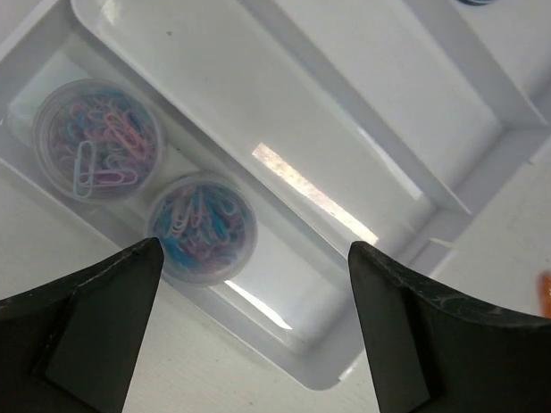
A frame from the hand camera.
The white tray @ (255, 89) and pixel (111, 124) differ in depth, and the closer of them is pixel (111, 124).
Pixel (116, 71) and pixel (416, 25) differ in depth, and the closer of them is pixel (116, 71).
Pixel (130, 84) and pixel (512, 136) differ in depth, and the closer of them is pixel (130, 84).
The estimated depth of pixel (368, 113) from the camera is 243 mm.
